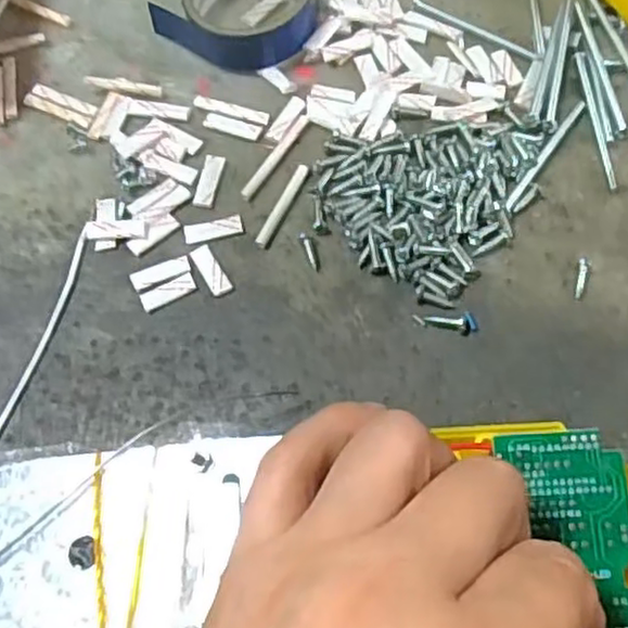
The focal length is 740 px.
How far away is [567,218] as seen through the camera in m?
0.267

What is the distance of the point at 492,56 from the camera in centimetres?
29.5

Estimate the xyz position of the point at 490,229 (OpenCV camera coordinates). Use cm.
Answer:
(6.3, -3.0, 26.2)

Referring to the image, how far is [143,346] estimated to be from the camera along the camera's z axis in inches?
10.12

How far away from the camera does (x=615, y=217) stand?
0.265 meters

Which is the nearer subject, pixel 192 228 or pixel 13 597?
pixel 13 597

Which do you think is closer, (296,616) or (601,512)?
(296,616)

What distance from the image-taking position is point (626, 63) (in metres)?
0.283

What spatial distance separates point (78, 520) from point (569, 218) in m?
0.192

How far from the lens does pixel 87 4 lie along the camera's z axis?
0.323m

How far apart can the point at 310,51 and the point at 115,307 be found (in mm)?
130

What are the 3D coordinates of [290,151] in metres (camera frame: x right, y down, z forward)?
(-0.009, -0.062, 0.283)

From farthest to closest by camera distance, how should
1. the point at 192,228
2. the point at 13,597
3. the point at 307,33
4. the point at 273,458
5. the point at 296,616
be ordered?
the point at 307,33 > the point at 192,228 > the point at 13,597 > the point at 273,458 > the point at 296,616

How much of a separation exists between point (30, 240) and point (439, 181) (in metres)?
0.152

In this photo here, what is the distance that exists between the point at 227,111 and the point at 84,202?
0.066 meters

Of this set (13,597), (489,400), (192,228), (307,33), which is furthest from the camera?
(307,33)

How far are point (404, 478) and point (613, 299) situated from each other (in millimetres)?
134

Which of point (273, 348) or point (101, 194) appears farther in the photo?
point (101, 194)

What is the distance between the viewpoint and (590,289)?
0.836 feet

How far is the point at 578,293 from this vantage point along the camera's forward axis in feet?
0.828

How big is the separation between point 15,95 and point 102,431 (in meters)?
0.149

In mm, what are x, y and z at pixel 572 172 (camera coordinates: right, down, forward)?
(96, -53, 273)

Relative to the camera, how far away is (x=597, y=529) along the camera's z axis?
190 millimetres
